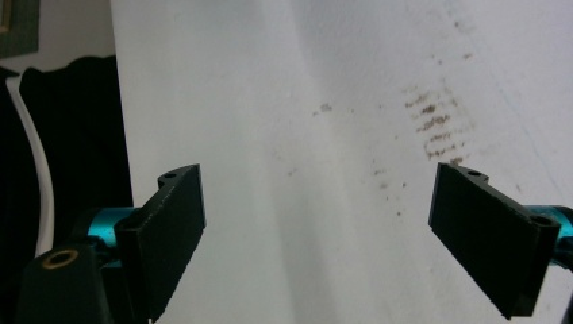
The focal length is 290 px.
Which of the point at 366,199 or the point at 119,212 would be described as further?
the point at 366,199

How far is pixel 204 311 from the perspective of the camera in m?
0.200

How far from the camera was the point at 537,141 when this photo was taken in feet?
0.713

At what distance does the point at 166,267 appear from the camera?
7.4 centimetres

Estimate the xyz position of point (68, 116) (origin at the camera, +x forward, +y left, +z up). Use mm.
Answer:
(336, 251, 52)

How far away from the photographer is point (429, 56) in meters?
0.242

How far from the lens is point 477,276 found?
0.259ft

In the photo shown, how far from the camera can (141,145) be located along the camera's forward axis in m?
0.236

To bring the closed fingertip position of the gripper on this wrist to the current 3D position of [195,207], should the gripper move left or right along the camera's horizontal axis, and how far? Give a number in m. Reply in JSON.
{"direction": "left", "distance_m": 0.039}

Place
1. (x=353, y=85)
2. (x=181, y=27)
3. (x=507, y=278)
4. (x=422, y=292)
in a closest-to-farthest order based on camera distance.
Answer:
(x=507, y=278), (x=422, y=292), (x=353, y=85), (x=181, y=27)

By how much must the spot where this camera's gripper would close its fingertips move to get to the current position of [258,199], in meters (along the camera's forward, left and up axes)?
(0.106, 0.029, -0.021)

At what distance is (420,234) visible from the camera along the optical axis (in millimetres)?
205

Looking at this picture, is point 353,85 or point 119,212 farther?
point 353,85

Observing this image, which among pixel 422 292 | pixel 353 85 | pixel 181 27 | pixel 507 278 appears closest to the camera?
pixel 507 278

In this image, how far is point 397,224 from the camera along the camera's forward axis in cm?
20.7

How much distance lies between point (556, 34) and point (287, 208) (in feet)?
0.862

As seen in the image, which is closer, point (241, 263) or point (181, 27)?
point (241, 263)

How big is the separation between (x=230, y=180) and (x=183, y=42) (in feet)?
0.445

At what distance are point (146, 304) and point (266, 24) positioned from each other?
0.818 feet

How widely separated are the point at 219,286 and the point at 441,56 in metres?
0.250

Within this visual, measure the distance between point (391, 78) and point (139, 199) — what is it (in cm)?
22.0

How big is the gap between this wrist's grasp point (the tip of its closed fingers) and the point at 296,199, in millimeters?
107

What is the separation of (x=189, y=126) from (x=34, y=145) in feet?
0.683

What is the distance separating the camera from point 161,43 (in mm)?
263

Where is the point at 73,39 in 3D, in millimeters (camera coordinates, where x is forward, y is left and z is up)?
(1109, 808, 464)

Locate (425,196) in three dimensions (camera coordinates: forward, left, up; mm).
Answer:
(211, -100, -25)

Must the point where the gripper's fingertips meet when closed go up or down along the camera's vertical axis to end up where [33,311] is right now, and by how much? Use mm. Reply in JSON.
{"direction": "down", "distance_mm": 17}
